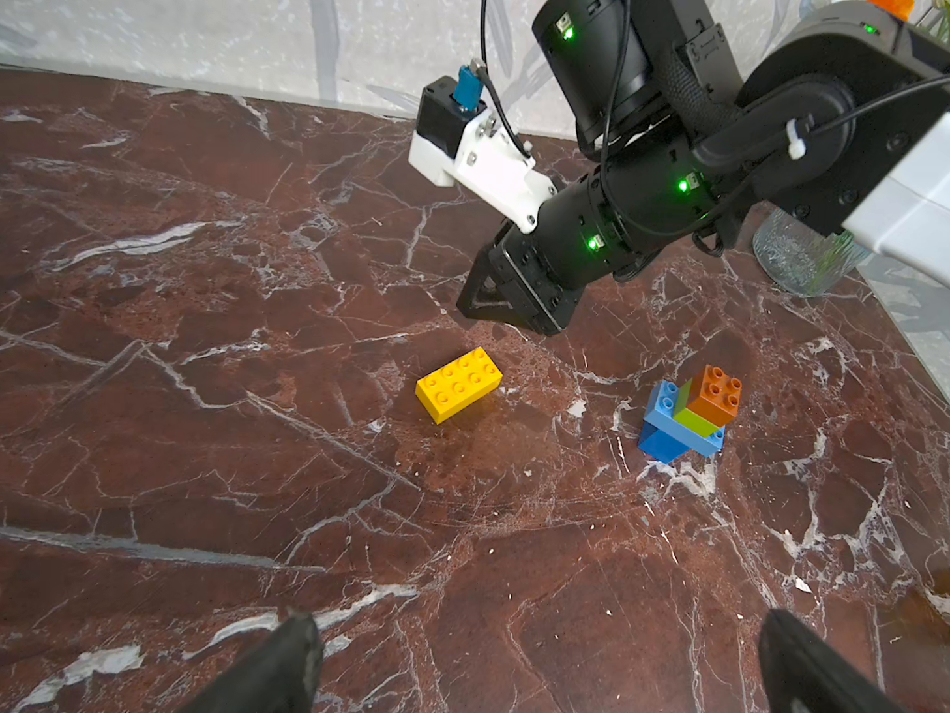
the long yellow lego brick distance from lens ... 35.0 centimeters
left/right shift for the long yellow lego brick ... left: 6.3 centimeters
